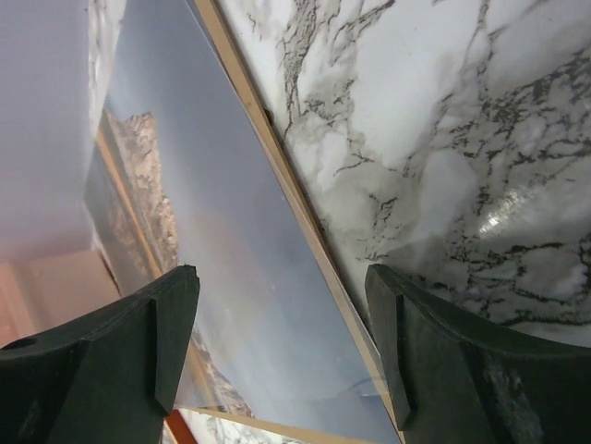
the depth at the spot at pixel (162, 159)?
The spot at pixel (162, 159) lies at roughly 27.0 cm from the camera.

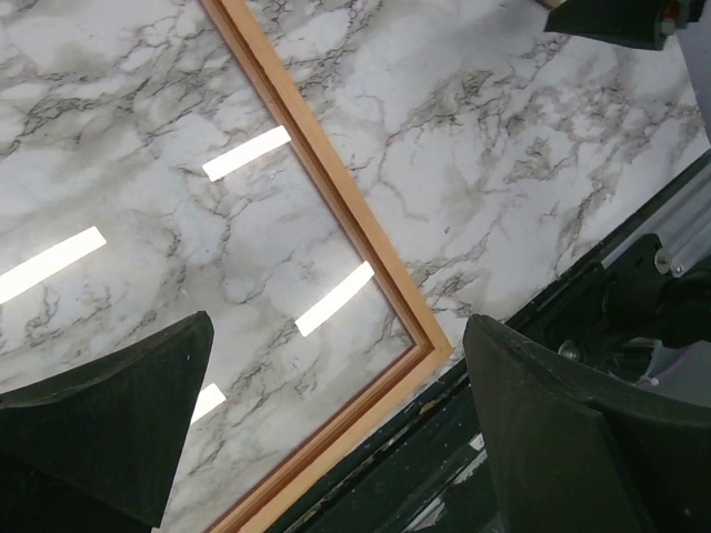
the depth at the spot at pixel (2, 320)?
The spot at pixel (2, 320) lies at roughly 24.8 cm from the camera.

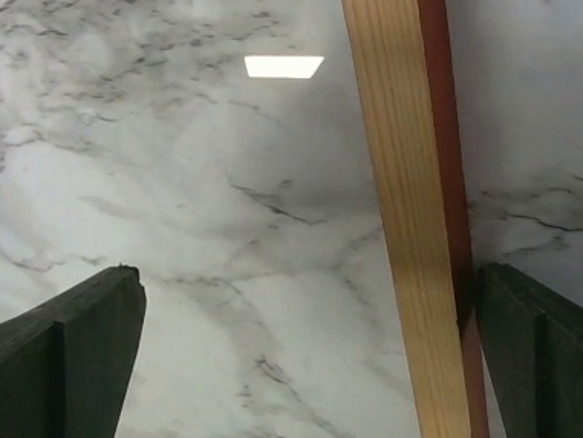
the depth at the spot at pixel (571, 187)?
The spot at pixel (571, 187) lies at roughly 12.7 cm from the camera.

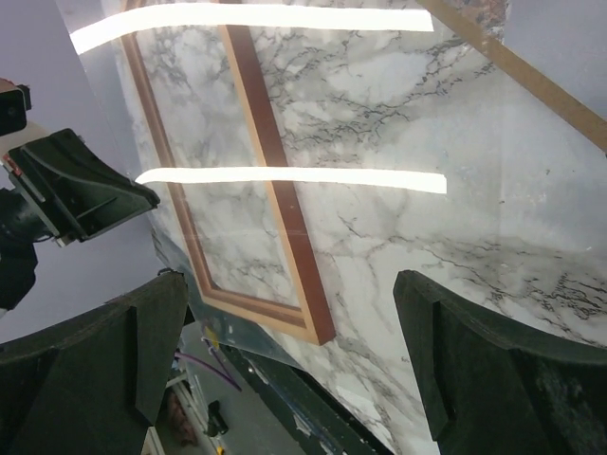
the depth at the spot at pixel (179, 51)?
The spot at pixel (179, 51) lies at roughly 42.5 cm from the camera.

